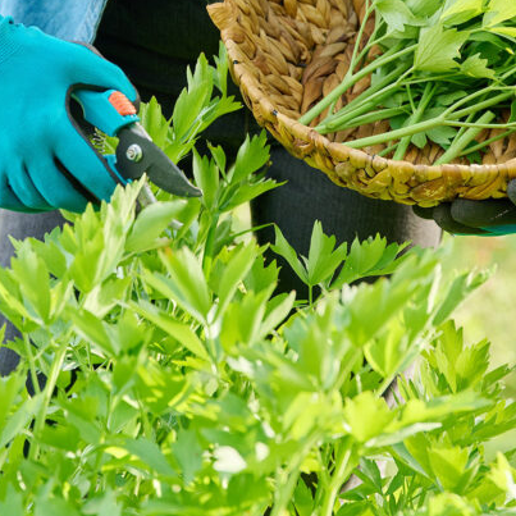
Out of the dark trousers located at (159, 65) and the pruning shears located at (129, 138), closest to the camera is the pruning shears.
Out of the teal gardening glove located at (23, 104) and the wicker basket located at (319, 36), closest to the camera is the teal gardening glove.
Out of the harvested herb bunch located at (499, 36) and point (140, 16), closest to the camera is the harvested herb bunch located at (499, 36).
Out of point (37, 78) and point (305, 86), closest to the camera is point (37, 78).
